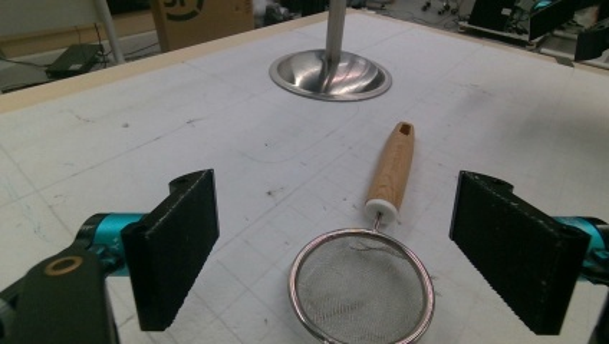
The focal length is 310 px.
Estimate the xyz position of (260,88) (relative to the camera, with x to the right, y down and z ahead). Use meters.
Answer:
(-0.049, -0.093, 0.345)

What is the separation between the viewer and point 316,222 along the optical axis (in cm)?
20.1

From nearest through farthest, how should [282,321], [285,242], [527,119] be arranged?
[282,321] < [285,242] < [527,119]

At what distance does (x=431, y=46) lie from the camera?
49.1 centimetres

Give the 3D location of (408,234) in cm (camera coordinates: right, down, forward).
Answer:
(6.6, 4.0, 19.8)

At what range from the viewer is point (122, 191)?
212 mm

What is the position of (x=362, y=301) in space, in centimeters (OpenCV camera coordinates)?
(3.0, 6.7, 16.2)

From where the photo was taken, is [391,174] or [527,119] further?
[527,119]

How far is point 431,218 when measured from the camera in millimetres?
210

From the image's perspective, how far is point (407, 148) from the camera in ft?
0.80

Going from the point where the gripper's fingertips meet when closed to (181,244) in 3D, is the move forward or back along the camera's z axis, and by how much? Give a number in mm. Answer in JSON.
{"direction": "back", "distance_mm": 36}

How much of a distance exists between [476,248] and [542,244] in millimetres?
25

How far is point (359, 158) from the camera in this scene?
25.6cm

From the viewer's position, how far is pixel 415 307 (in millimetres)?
161

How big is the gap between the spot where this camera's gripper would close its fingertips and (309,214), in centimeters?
9.5

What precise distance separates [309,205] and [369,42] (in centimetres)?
37.2

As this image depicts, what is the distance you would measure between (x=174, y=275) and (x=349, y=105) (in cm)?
28.0

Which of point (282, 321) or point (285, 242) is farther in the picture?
point (285, 242)

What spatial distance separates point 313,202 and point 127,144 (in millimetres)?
162

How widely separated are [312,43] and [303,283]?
394 mm

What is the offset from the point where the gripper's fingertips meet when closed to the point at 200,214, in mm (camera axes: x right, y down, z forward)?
(-39, 5, -25)

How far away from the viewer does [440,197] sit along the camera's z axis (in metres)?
0.23

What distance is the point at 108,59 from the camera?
6.021ft

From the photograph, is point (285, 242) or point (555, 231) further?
point (285, 242)

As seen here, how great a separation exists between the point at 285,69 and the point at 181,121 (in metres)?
0.15

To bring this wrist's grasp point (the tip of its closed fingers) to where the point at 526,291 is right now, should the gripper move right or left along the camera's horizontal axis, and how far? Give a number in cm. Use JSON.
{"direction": "right", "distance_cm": 4.1}

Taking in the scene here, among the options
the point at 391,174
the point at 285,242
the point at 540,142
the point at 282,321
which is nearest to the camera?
the point at 282,321
